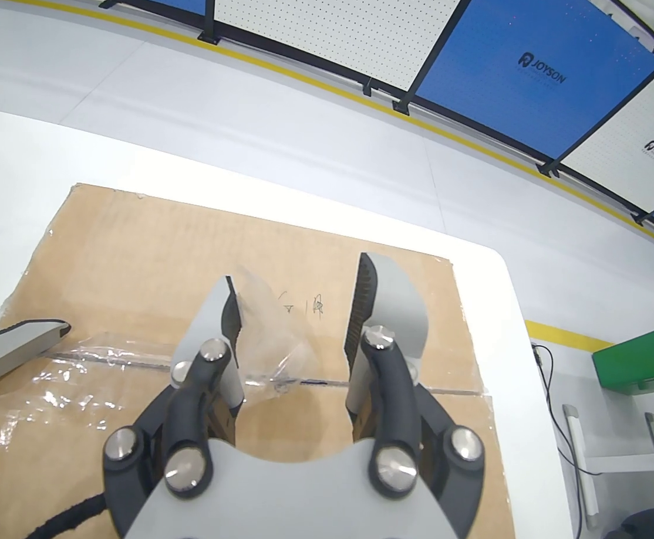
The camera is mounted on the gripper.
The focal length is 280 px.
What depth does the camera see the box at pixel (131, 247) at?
17.6 cm
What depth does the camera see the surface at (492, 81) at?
205.0 cm
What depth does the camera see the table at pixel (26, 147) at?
35.2 cm
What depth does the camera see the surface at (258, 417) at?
15.6 cm
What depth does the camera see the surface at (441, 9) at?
171.5 cm
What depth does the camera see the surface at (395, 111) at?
218.4 cm
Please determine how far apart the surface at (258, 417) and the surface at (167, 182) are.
38.2 cm
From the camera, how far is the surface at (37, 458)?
11.3 cm
